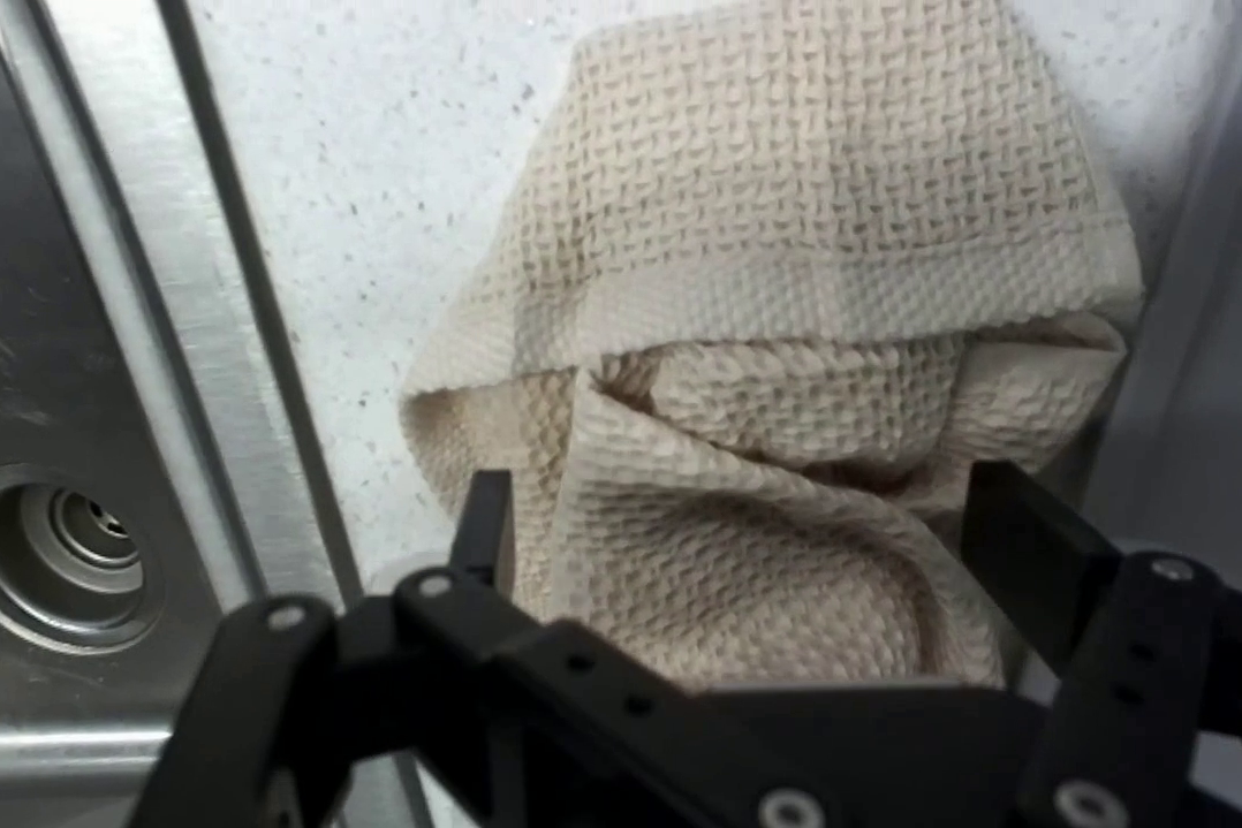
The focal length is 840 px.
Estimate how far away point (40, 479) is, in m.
0.42
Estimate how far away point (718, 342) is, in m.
0.17
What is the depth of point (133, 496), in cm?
41.7
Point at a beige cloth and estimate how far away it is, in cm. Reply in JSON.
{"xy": [771, 325], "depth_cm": 16.6}
